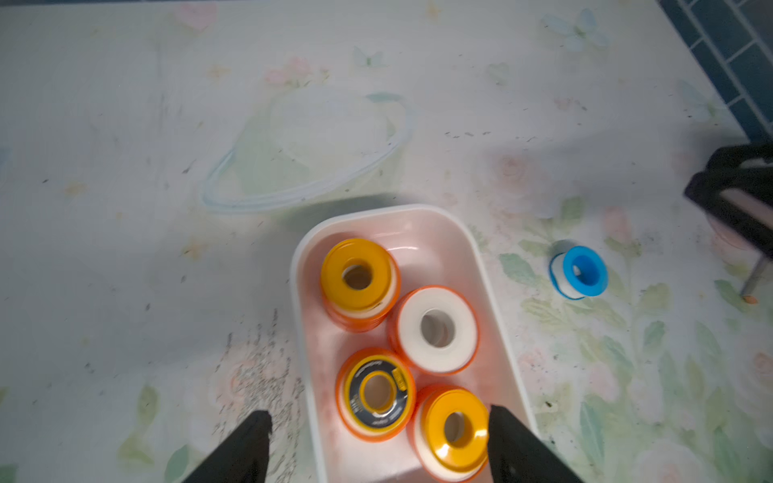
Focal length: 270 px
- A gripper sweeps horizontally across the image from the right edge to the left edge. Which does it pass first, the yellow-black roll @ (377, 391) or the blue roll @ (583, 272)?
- the blue roll
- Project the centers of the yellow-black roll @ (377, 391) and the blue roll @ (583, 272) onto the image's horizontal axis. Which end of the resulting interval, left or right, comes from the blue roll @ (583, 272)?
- right
